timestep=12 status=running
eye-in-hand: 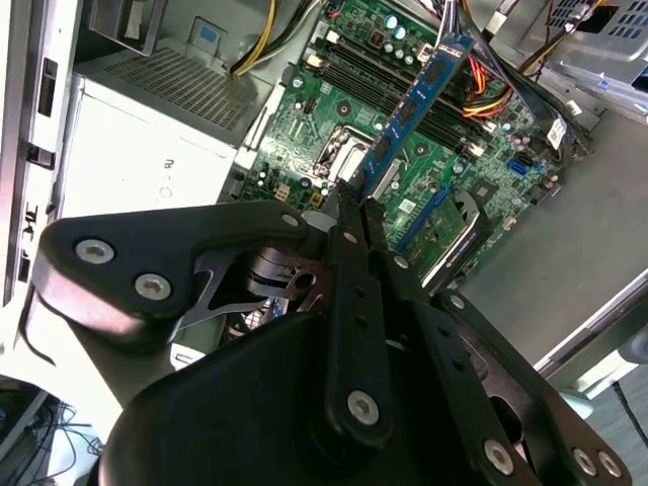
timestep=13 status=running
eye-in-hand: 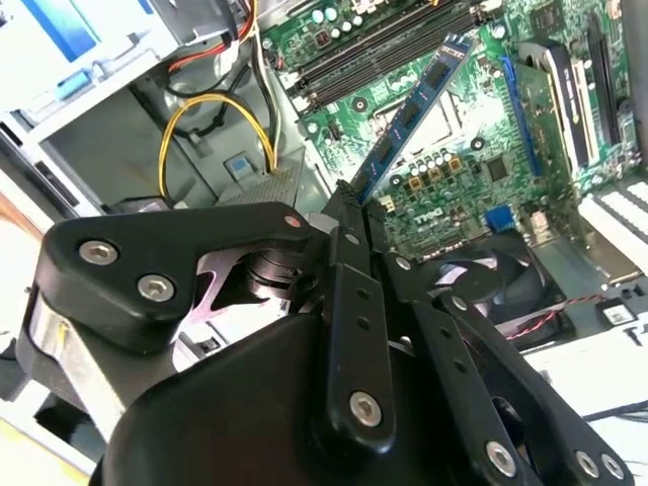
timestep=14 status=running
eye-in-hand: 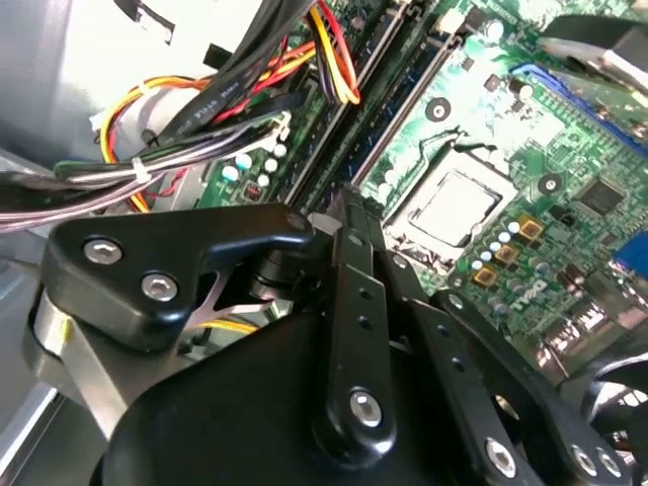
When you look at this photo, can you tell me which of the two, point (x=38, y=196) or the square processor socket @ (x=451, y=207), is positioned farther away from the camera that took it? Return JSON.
{"result": "square processor socket @ (x=451, y=207)"}
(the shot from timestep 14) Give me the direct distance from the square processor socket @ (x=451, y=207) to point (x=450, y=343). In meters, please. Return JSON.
{"result_m": 0.133}
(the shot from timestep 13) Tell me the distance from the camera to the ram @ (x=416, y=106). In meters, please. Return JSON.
{"result_m": 0.155}
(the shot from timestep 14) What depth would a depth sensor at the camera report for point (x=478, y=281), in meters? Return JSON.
{"result_m": 0.234}
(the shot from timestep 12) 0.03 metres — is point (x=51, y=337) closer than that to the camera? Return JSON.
{"result": false}
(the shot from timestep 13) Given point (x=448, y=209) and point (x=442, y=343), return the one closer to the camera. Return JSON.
{"result": "point (x=442, y=343)"}
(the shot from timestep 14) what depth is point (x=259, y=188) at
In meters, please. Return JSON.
{"result_m": 0.201}
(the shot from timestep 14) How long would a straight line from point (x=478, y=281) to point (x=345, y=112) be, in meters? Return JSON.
{"result_m": 0.126}
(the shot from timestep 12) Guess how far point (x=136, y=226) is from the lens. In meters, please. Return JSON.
{"result_m": 0.085}
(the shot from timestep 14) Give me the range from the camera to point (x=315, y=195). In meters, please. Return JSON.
{"result_m": 0.206}
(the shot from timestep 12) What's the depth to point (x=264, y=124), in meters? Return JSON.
{"result_m": 0.339}
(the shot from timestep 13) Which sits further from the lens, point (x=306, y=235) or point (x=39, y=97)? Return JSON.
{"result": "point (x=39, y=97)"}
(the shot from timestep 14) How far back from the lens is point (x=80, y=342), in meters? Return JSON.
{"result_m": 0.068}
